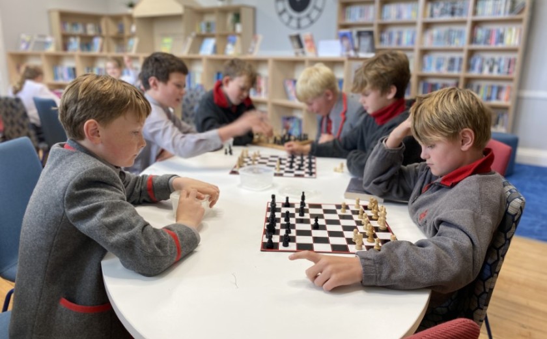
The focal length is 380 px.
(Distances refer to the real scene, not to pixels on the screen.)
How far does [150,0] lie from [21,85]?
322cm

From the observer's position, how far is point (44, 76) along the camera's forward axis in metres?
7.12

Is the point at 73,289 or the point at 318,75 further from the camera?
the point at 318,75

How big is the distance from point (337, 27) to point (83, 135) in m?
5.92

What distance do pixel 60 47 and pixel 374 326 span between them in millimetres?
9208

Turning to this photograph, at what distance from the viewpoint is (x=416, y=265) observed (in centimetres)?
98

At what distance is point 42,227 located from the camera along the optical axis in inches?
41.1

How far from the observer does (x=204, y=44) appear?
6.30m

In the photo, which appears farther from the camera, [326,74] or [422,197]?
[326,74]

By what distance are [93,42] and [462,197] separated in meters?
9.36

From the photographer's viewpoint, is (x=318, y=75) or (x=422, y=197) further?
(x=318, y=75)

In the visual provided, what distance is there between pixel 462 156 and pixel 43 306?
4.41 ft

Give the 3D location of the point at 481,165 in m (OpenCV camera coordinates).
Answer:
(0.65, -0.01, 1.19)

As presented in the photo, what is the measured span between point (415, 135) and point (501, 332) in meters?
1.41

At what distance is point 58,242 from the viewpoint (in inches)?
40.9

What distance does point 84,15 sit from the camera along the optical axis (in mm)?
8523

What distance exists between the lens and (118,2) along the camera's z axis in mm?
8992

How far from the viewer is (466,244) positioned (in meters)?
1.00

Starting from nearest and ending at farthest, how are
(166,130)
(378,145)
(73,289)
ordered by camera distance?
(73,289)
(378,145)
(166,130)

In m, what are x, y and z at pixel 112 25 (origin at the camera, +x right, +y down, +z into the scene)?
(-3.65, -3.28, 8.64)

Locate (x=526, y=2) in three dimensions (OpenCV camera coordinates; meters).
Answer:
(3.30, -2.17, 4.95)

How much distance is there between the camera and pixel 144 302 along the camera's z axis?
0.92 metres

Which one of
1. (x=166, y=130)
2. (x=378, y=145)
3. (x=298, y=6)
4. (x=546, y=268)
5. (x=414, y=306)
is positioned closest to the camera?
(x=414, y=306)
